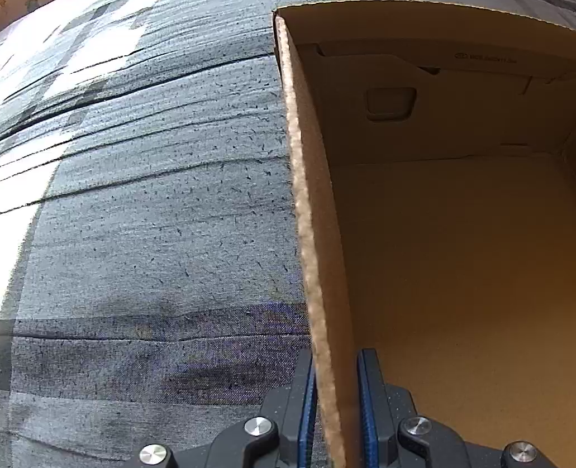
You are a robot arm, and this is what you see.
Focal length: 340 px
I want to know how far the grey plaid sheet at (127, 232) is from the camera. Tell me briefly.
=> I'd say 22.1 cm.
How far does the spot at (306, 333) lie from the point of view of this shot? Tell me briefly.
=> 17.3 cm or so.
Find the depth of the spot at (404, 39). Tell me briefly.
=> Close to 13.7 cm.
